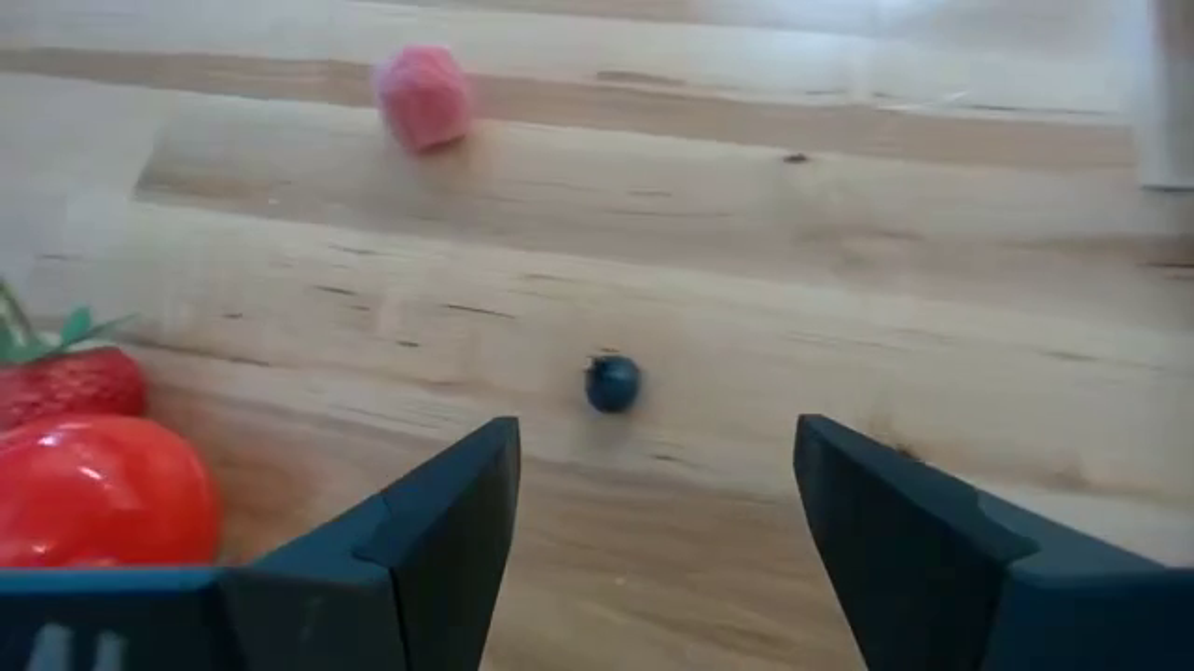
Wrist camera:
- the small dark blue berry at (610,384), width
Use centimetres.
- 1.5cm
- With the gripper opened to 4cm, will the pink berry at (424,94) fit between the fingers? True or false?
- true
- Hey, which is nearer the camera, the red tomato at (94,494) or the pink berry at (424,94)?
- the red tomato
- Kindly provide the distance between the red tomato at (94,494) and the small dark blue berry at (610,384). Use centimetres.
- 11.3cm
